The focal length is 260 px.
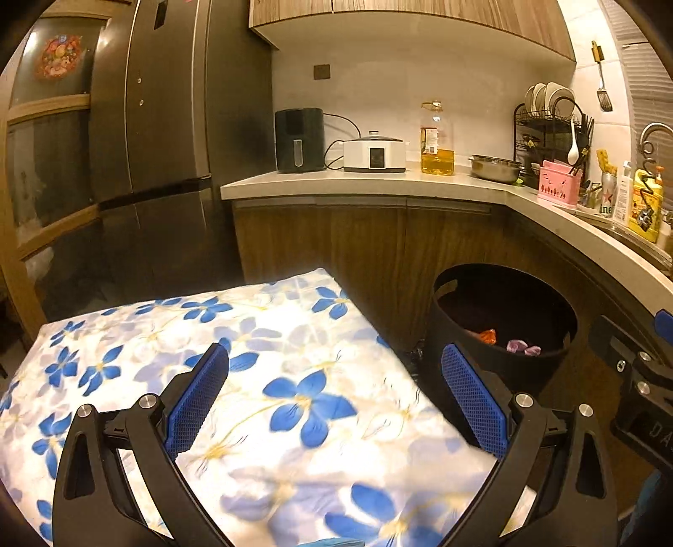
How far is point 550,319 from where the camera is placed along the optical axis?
0.303 metres

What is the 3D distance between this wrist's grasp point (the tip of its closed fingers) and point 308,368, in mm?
198

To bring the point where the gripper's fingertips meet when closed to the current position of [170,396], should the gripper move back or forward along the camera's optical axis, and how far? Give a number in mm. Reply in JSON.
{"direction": "back", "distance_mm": 63}

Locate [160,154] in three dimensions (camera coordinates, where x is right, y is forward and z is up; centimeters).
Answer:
(-59.4, 67.1, 41.4)

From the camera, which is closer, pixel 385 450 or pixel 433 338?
pixel 385 450

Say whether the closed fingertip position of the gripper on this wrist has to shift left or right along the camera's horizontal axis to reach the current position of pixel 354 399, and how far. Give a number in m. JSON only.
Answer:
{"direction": "right", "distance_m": 0.022}

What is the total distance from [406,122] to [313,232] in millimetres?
797

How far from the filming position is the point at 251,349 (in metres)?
0.334

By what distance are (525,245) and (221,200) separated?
3.338 feet

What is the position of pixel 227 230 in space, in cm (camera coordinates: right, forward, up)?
(-40.0, 90.4, 16.8)

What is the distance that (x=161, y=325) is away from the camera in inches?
14.26

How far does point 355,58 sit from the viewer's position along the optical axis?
98.8 cm

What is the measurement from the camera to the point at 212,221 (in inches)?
32.01

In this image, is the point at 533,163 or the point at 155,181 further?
the point at 533,163

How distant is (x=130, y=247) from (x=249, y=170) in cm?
63.8

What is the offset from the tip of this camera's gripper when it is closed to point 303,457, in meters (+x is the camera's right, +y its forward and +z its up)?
(-0.029, 0.065, -0.132)

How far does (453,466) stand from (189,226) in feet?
3.050

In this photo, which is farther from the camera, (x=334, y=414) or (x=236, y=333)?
(x=236, y=333)

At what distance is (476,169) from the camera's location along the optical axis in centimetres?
101.6

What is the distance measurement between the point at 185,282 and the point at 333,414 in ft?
2.911

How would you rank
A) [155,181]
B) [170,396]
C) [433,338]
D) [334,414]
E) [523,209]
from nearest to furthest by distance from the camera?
1. [170,396]
2. [334,414]
3. [433,338]
4. [523,209]
5. [155,181]

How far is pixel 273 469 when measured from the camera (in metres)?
0.181

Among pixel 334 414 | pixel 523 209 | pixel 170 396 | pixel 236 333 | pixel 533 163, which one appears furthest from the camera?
pixel 533 163

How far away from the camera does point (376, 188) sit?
0.764 metres

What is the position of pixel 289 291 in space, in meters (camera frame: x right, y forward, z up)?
(-0.088, 0.498, -0.031)

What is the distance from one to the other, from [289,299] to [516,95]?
1.552 m

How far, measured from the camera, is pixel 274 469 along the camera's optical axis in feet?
0.592
